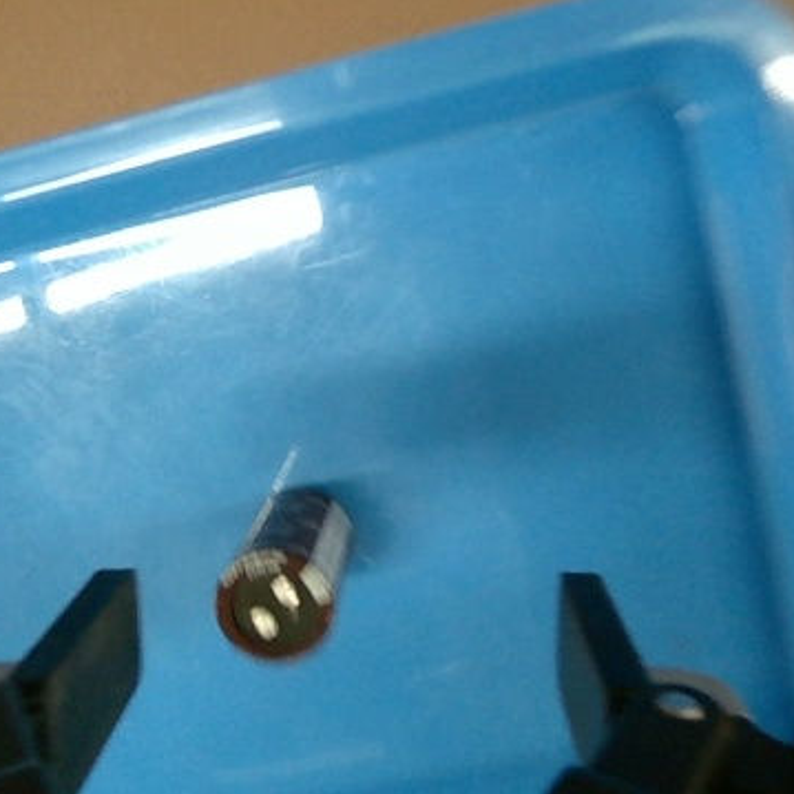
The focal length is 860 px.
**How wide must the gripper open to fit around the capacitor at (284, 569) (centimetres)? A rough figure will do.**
About 3 cm across.

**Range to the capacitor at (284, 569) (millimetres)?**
The capacitor at (284, 569) sits about 207 mm away.

